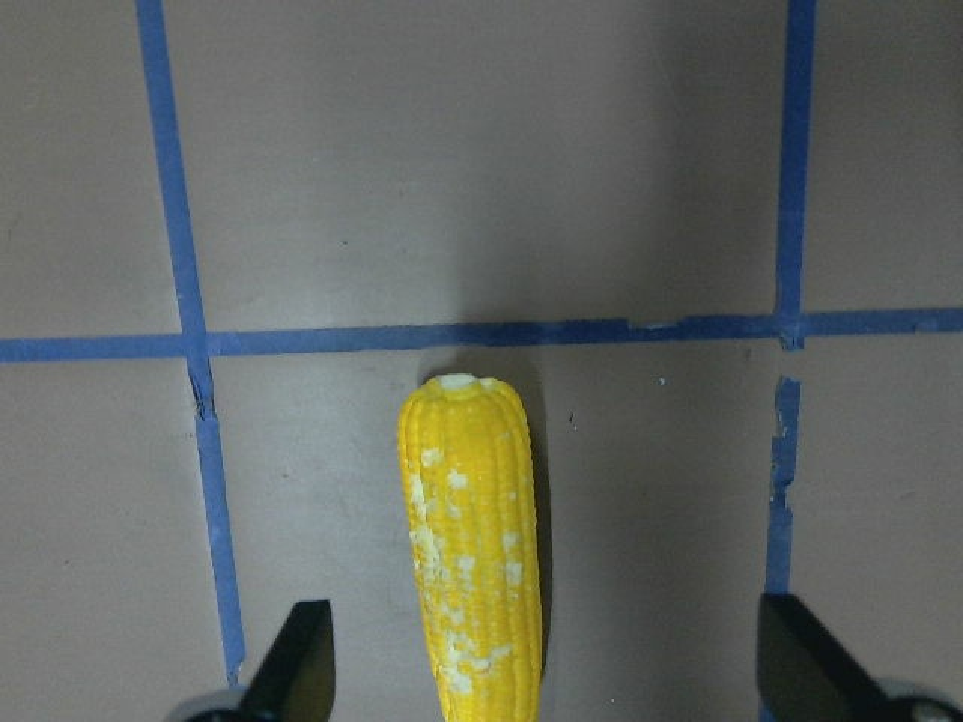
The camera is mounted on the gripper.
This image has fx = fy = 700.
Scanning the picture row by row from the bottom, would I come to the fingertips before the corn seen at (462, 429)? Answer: yes
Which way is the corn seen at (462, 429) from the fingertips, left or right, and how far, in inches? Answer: 0.8 in to the left
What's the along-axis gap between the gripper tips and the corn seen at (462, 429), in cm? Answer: 8.8 cm
